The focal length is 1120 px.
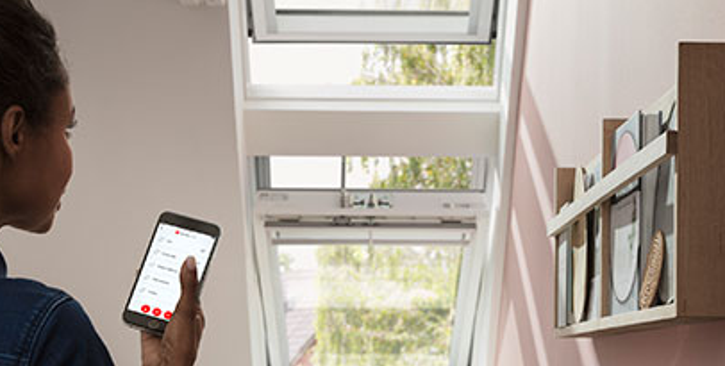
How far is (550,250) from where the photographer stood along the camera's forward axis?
2642 millimetres

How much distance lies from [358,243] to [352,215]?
17 centimetres

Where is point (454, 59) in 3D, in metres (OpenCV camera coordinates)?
(0.30, -0.40, 3.62)

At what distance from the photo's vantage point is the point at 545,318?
8.90 feet

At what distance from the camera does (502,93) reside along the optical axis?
3406 mm

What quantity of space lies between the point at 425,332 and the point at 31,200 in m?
3.37

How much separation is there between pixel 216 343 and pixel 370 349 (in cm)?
91

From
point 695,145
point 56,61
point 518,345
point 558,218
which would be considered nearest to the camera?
point 56,61

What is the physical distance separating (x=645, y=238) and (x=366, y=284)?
2636 millimetres

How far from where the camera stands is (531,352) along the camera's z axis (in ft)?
9.63

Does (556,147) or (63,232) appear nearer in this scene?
(556,147)

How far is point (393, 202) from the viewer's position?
151 inches

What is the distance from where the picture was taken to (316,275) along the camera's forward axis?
4.09 metres

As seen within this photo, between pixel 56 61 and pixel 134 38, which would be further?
pixel 134 38

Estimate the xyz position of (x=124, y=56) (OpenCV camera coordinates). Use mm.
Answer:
(-638, -338, 3017)

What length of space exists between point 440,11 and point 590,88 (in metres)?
1.47

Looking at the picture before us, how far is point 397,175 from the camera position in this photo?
3.83m

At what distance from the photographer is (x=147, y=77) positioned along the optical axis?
10.0ft

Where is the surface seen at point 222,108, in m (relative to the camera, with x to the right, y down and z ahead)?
(-0.39, -0.21, 3.11)

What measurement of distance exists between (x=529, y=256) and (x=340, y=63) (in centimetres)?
99

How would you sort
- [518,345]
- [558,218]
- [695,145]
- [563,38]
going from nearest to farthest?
[695,145] → [558,218] → [563,38] → [518,345]

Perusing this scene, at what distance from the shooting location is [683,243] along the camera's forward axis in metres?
1.29
